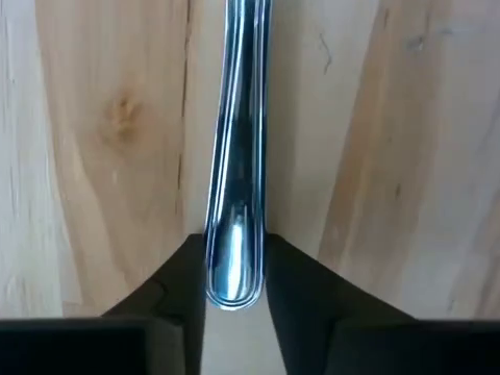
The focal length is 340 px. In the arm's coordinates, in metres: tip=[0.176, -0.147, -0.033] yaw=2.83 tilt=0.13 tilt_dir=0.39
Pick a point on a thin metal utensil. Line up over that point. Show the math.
Thin metal utensil: at (235, 209)
Where the gripper would land: (236, 249)
Error right in the picture ≈ 0.000 m
Error up in the picture ≈ 0.018 m
Picture right, in the arm's axes = (cos(yaw), sin(yaw)) = (cos(2.83), sin(2.83)) = (-0.952, 0.307)
Picture up, in the arm's axes = (-sin(yaw), cos(yaw)) = (-0.307, -0.952)
Move = error right × picture right + error up × picture up = 0.000 × (-0.952, 0.307) + 0.018 × (-0.307, -0.952) = (-0.006, -0.017) m
Goal = tip + move = (0.176, -0.147) + (-0.006, -0.017) = (0.170, -0.164) m
Length of the move = √((-0.006)² + (-0.017)²) = 0.018 m
Lined up to begin with (within 0.02 m)? 0.018 < 0.02, so yes
